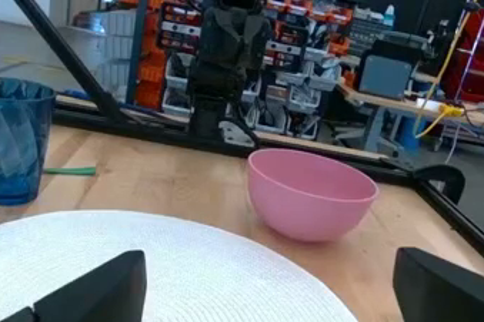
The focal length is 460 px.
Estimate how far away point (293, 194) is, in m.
0.46
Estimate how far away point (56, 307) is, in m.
0.07
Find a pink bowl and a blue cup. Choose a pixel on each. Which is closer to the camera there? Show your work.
Pink bowl: at (309, 215), depth ≈ 47.2 cm
Blue cup: at (7, 104), depth ≈ 42.5 cm
Compare the depths: 42.5 < 47.2
Closer to the camera: blue cup
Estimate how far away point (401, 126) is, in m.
4.01
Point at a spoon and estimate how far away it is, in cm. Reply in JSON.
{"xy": [73, 171], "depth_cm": 57.1}
